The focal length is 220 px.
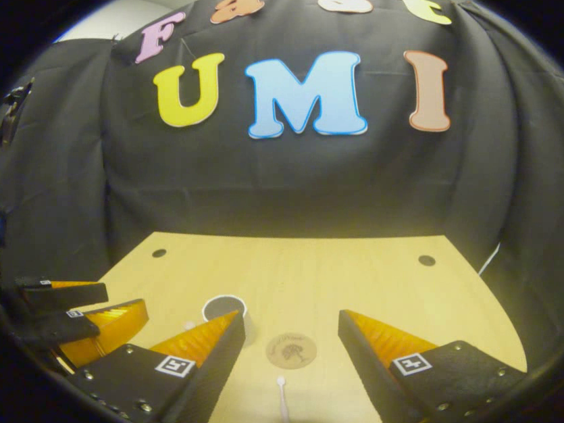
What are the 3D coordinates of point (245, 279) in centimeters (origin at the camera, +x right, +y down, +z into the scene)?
(-8.2, 16.9, 46.9)

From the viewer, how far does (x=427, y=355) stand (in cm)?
5.7

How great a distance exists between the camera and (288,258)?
0.550 meters

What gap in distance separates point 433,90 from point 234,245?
801mm

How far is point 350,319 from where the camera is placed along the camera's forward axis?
0.114 m

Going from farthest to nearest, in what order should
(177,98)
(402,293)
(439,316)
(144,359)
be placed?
(177,98) > (402,293) > (439,316) > (144,359)

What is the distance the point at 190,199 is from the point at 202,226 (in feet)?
0.396

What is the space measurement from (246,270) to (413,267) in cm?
41.1

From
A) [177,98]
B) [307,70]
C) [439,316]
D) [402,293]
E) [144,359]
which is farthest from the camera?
[177,98]

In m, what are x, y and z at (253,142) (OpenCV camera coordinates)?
(-0.083, -0.232, 0.622)

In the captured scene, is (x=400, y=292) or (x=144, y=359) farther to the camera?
(x=400, y=292)

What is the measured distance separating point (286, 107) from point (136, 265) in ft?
2.173

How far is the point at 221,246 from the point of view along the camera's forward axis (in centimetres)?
62.7

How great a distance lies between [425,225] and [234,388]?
711 millimetres

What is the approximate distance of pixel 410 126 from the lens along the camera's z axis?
0.508 metres

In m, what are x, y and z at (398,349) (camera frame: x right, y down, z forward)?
(0.055, 0.071, 0.074)

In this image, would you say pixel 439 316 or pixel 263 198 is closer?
pixel 439 316

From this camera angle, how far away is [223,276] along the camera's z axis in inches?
19.06

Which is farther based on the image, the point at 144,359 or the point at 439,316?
the point at 439,316

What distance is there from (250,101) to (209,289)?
584 millimetres

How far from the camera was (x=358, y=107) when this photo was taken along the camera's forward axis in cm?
51.9

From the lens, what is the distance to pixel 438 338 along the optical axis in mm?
249

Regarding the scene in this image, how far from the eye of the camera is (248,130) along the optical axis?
0.618m
